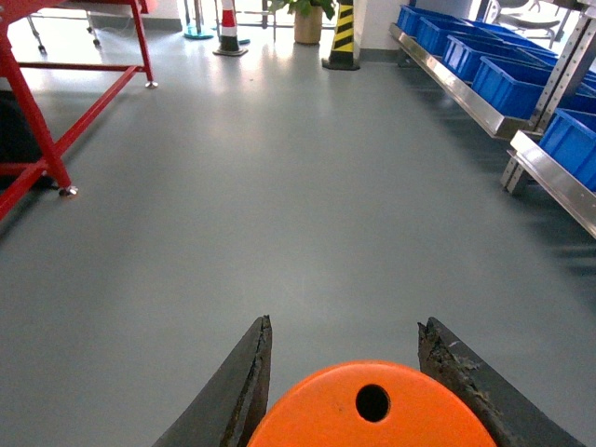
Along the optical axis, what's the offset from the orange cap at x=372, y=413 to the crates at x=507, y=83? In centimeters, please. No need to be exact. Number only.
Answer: 166
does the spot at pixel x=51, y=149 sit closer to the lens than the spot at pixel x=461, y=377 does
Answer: No.
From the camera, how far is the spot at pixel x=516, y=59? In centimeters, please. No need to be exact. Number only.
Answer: 234
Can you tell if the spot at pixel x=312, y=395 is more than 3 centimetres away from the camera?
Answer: Yes.
